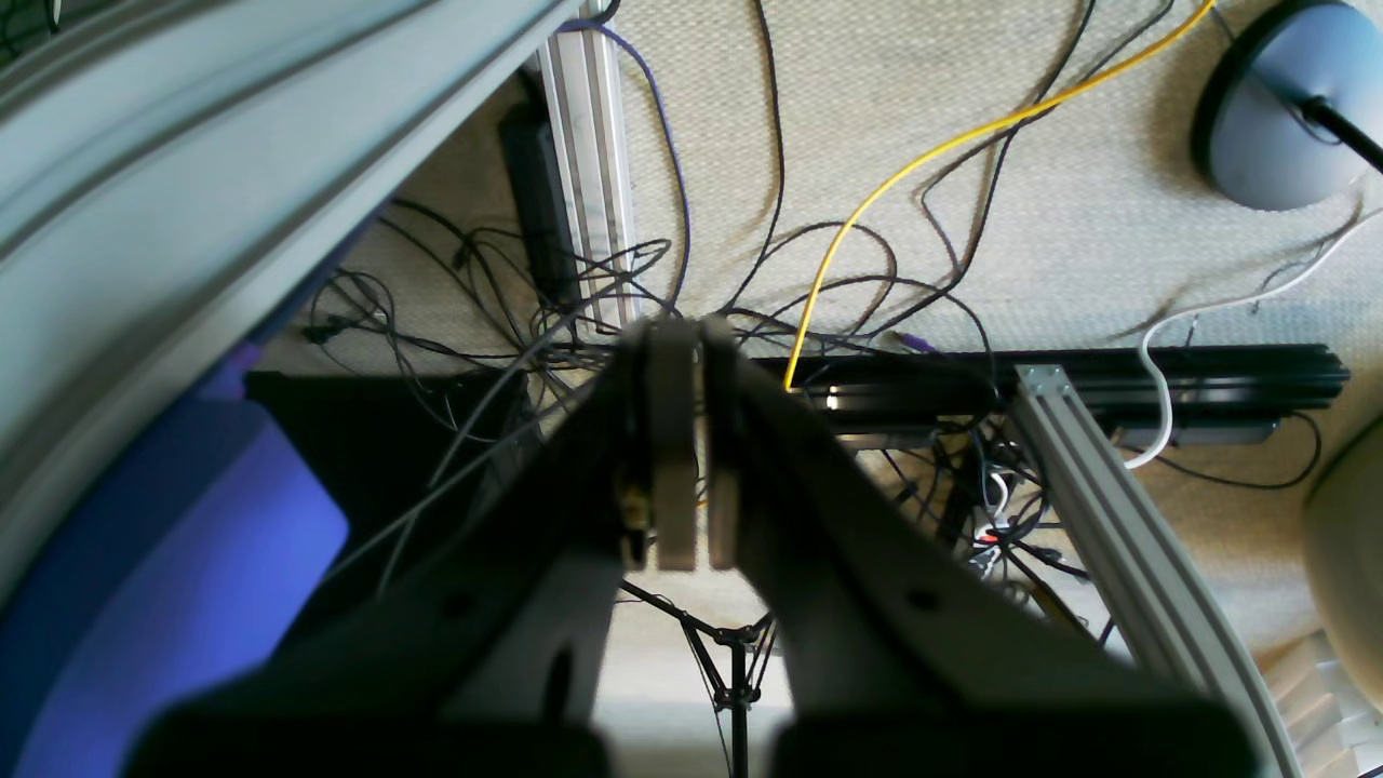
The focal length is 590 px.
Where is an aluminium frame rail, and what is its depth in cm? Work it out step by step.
Pixel: (1123, 539)
Edge pixels: (1105, 604), (1188, 554)
Span in pixels = √((1188 - 1105)² + (604 - 554)²) = 97 px
Physical span ≈ 8.4 cm
Distance = focal length · physical span / span in pixels = 590 · 8.4 / 97 = 51.1 cm
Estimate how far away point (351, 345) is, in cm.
81.3
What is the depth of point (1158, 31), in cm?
51.3
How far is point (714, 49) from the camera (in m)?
0.540
